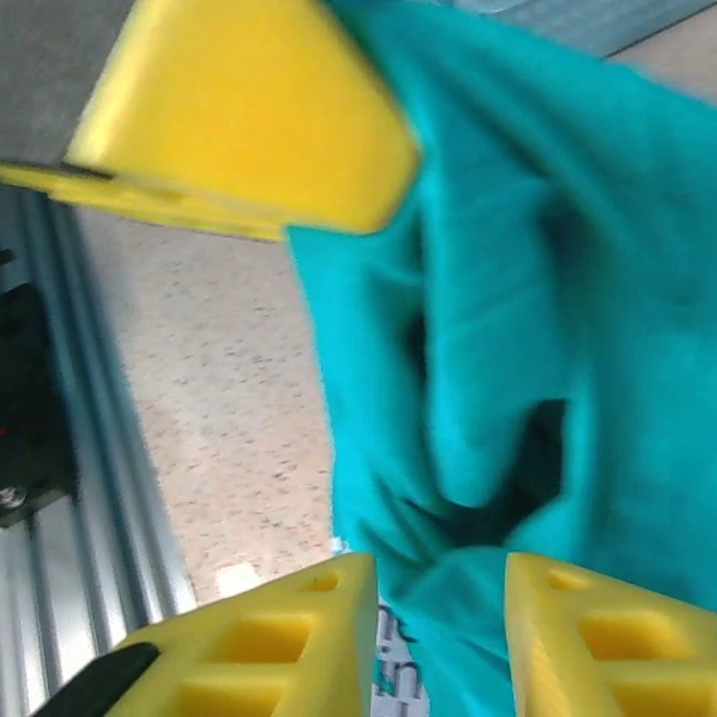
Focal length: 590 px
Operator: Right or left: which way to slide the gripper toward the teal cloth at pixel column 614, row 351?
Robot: Right
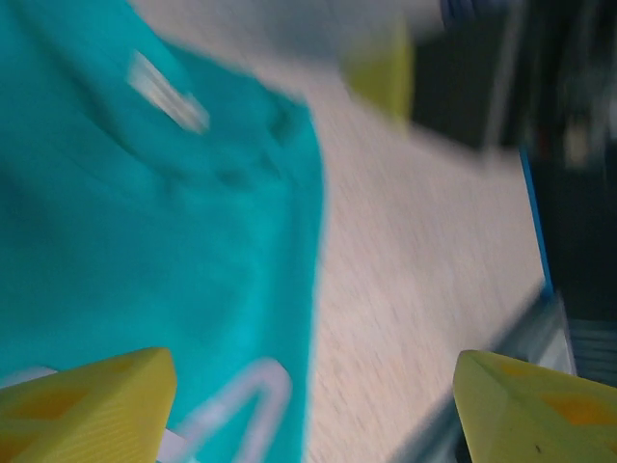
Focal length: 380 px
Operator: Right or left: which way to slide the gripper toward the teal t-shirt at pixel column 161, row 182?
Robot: Left
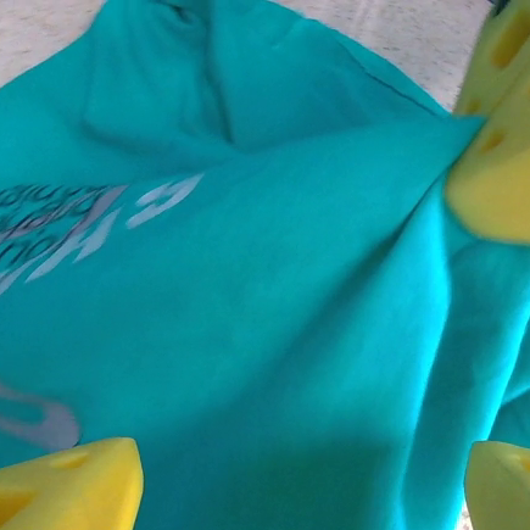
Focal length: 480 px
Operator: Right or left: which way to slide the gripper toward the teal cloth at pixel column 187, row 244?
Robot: Left
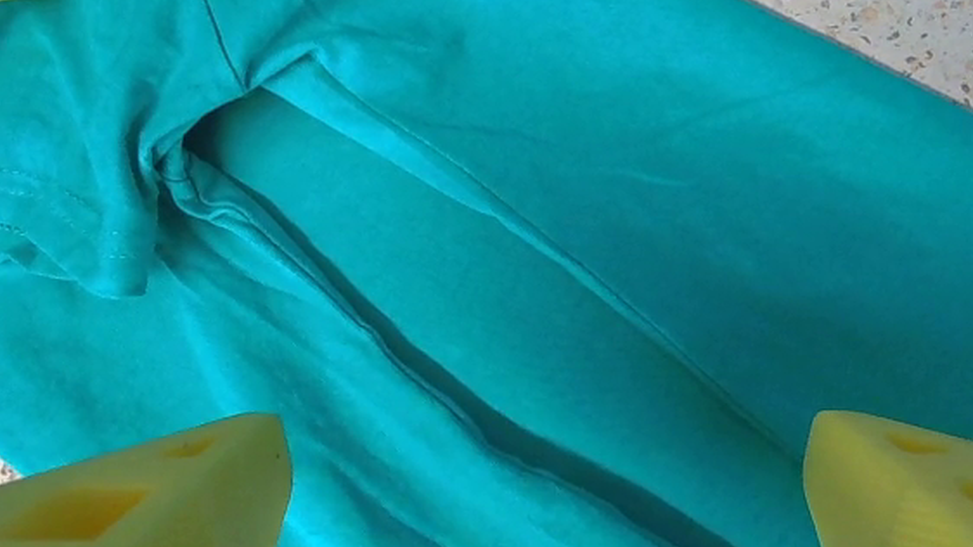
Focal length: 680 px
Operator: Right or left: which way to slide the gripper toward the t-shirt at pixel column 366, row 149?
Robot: Left
